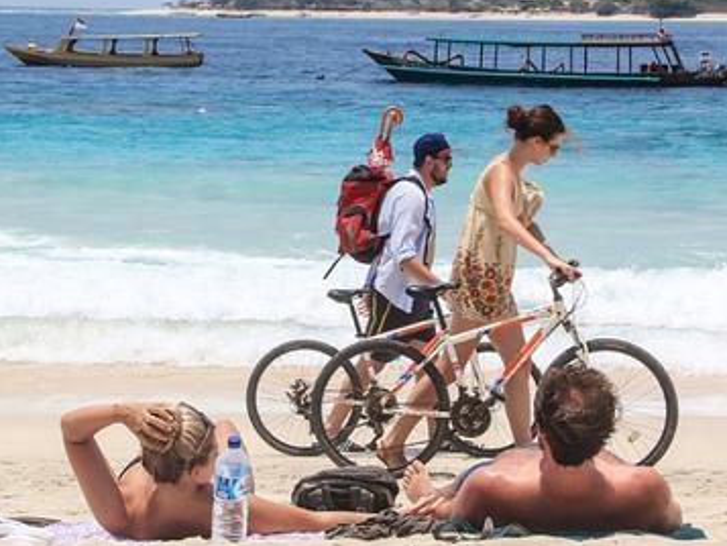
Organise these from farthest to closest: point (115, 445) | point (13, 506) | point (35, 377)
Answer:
point (35, 377) > point (115, 445) > point (13, 506)

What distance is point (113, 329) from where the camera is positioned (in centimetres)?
2218

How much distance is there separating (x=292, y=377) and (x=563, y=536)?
4.88m

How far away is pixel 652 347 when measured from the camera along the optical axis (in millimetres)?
21319

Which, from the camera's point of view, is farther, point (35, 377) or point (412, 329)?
point (35, 377)

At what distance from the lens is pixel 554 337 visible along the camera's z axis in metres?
22.3

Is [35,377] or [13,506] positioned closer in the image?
[13,506]

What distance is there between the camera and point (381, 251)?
47.0 ft

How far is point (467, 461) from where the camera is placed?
14.8 metres

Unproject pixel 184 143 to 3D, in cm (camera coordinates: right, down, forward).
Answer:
(-323, -233, 5639)

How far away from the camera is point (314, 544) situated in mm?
10469

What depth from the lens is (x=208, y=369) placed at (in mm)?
20514

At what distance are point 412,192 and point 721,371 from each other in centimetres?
686

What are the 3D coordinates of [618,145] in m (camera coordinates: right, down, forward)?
(4.83, -2.42, 59.31)

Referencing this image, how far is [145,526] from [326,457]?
485 centimetres

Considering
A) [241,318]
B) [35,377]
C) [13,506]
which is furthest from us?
[241,318]

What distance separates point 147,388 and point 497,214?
6.42 meters

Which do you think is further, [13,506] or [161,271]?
[161,271]

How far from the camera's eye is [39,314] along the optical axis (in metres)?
24.1

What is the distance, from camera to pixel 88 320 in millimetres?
22748

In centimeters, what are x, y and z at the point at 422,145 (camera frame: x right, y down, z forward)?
(27, -57, 1407)

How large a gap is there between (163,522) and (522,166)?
3549mm

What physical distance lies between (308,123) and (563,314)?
56.2 metres
